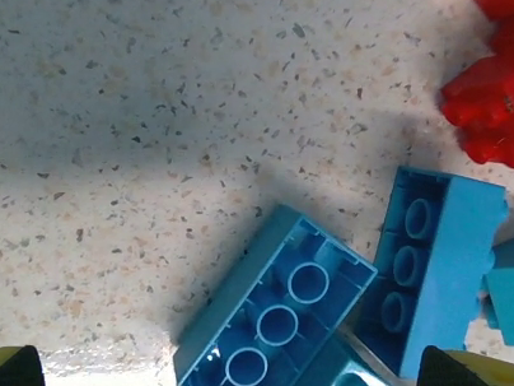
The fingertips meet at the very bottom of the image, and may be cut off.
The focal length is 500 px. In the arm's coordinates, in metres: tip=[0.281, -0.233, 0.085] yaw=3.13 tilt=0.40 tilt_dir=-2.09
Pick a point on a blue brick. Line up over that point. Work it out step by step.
Blue brick: pixel (276, 310)
Going straight down, the gripper lands at: (186, 267)
Gap right in the picture: about 0.026 m
Gap up in the picture: about -0.011 m
Picture right, in the arm's axes = (cos(yaw), sin(yaw)) = (cos(3.13), sin(3.13)) = (-1.000, 0.012)
Picture up, in the arm's axes = (-sin(yaw), cos(yaw)) = (-0.012, -1.000)
Move = gap right * picture right + gap up * picture up = 0.026 * (-1.000, 0.012) + (-0.011) * (-0.012, -1.000) = (-0.026, 0.011) m
New position = tip + move = (0.281, -0.233) + (-0.026, 0.011) = (0.255, -0.222) m
Distance to move = sqrt((-0.026)^2 + 0.011^2) = 0.028 m
Lined up to begin with (within 0.02 m)? 0.028 >= 0.02, so no
